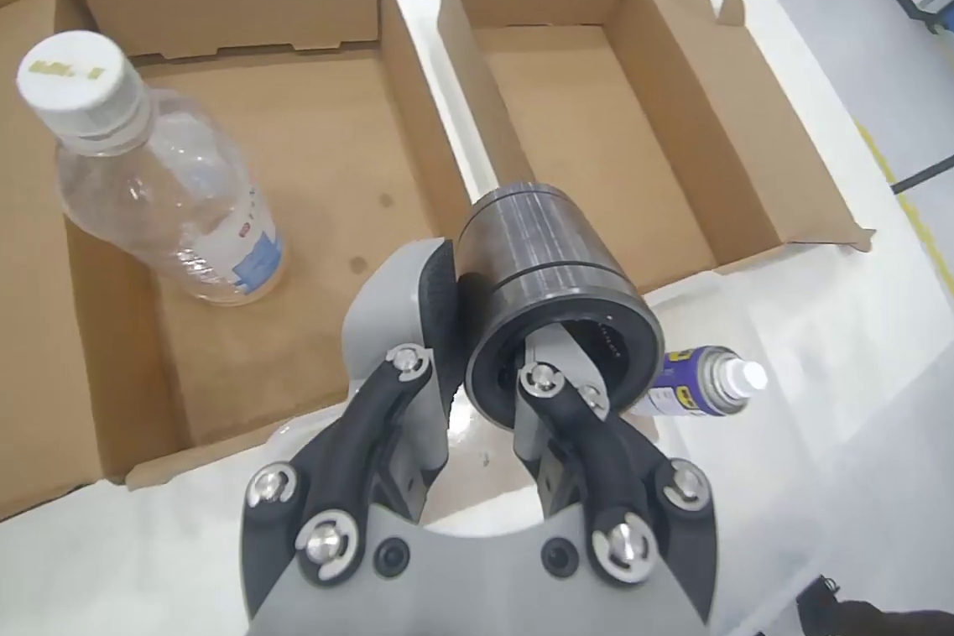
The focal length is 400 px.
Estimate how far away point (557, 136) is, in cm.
39.0
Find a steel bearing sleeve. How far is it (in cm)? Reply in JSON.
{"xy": [546, 267], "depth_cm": 11.2}
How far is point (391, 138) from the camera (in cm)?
33.7
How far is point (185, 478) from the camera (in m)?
0.23
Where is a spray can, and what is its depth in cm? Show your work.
Position in the image: (701, 384)
Edge pixels: (699, 346), (699, 415)
Span in the image = 415 − 346 = 69 px
Physical span ≈ 4.2 cm
Depth = focal length × physical span ÷ span in the image = 400 × 4.2 ÷ 69 = 24.3 cm
